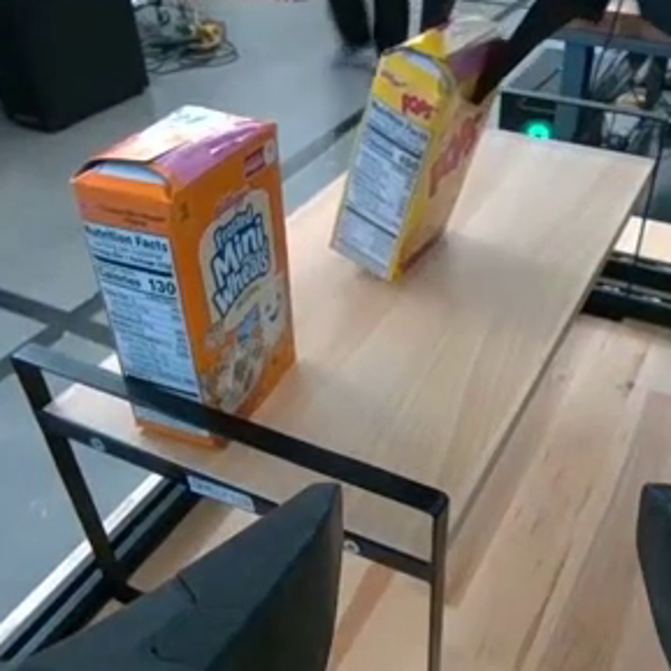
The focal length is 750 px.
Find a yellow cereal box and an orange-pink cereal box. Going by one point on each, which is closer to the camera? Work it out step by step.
Yellow cereal box: pixel (409, 154), depth ≈ 36.3 cm
Orange-pink cereal box: pixel (186, 268), depth ≈ 26.3 cm
Comparison: 26.3 < 36.3
Closer: orange-pink cereal box
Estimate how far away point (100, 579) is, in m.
0.429
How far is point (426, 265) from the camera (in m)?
0.439
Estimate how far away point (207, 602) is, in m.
0.069
